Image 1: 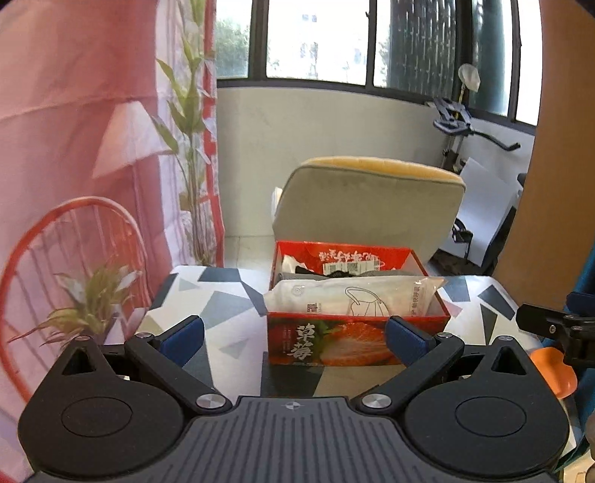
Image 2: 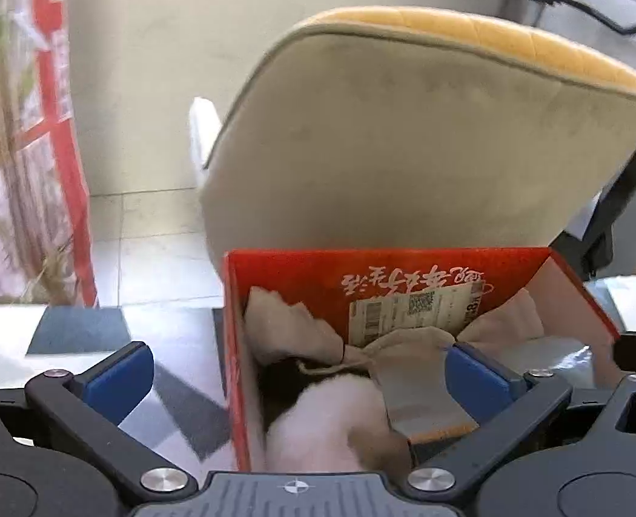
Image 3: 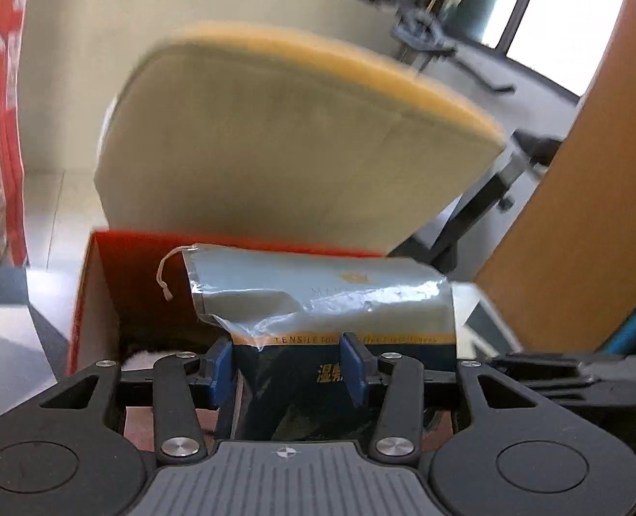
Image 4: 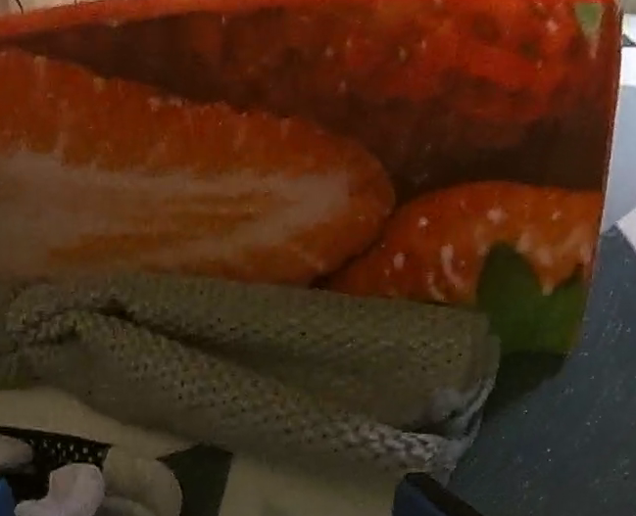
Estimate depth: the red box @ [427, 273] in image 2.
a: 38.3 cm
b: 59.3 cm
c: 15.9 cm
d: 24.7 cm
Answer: a
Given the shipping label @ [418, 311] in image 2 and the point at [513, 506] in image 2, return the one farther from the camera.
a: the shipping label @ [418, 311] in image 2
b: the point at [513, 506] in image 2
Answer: a
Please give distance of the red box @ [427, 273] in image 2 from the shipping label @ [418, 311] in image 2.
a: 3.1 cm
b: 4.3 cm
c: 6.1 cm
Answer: b
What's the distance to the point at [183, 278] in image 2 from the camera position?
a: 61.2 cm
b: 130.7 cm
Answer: b
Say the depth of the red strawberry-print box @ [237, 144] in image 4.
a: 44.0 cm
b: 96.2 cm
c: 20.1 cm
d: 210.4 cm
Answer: c
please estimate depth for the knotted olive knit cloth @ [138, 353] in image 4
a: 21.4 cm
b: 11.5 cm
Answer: a
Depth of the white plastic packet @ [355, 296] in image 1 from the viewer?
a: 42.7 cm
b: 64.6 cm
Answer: a
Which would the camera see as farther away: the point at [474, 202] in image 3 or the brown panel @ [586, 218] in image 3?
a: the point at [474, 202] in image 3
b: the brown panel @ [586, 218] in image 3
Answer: a
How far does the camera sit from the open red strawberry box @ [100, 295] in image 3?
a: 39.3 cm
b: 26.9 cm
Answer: b
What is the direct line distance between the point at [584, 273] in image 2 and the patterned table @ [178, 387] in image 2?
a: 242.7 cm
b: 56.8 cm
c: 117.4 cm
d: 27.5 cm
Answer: c
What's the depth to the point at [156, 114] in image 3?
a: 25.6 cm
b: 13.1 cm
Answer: a
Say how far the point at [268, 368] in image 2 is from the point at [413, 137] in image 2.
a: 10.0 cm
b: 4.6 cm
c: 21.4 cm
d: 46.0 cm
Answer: c
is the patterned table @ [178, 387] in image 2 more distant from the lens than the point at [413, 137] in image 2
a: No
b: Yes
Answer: b
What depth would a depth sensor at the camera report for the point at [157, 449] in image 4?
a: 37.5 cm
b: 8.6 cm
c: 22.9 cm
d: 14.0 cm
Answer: c
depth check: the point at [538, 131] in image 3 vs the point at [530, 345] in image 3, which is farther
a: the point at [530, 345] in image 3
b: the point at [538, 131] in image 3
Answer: b
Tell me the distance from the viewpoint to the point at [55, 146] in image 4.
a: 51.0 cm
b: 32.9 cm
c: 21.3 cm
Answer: c
